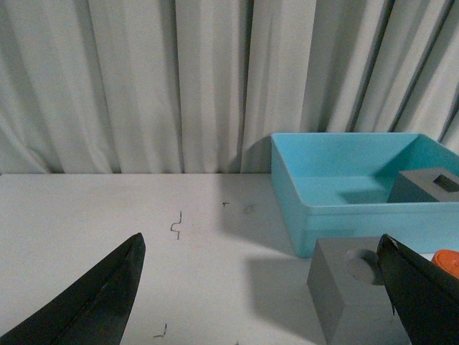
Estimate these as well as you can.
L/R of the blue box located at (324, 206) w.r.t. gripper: right
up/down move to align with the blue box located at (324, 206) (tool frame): down by 6 inches
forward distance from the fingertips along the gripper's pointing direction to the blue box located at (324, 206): 8 inches
